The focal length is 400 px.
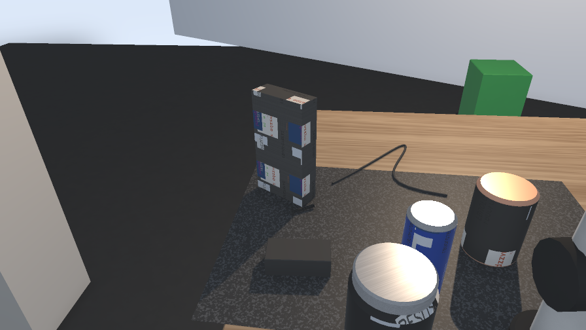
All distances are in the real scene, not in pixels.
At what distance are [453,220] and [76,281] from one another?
1.665m

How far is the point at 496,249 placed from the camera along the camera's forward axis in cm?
52.2

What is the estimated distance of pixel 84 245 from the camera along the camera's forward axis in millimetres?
1935

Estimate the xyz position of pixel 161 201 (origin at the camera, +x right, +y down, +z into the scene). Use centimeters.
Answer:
(-73.6, 20.4, 223.8)

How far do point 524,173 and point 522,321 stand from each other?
1.288ft

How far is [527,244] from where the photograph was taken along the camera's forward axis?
57.7 cm

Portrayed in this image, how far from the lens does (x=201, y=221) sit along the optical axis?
81.88 inches

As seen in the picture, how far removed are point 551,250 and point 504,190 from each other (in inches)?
6.12

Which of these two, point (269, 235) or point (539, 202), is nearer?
point (269, 235)

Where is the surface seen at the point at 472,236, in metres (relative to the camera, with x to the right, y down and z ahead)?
(0.243, 0.096, 0.539)

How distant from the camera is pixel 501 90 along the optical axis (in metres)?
2.477

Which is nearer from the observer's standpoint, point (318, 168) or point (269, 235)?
point (269, 235)

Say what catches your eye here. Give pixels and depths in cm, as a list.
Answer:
- box (285, 142): 62.1 cm
- can (499, 218): 49.9 cm
- jar (392, 289): 32.1 cm

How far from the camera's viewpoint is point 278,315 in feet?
1.573

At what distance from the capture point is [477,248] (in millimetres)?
537

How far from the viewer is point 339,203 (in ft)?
2.195

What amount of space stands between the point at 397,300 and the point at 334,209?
344 millimetres

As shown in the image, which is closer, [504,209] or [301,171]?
[504,209]
